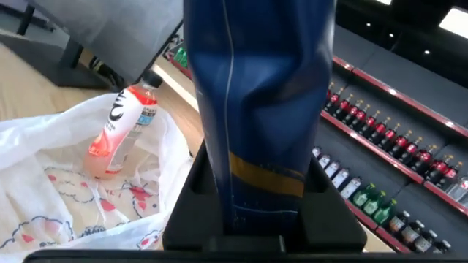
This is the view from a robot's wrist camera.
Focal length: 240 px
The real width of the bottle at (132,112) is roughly 6 centimetres.
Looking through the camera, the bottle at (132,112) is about 39 centimetres away.
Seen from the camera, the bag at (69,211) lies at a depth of 34 centimetres.
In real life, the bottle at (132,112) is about 21 centimetres long.
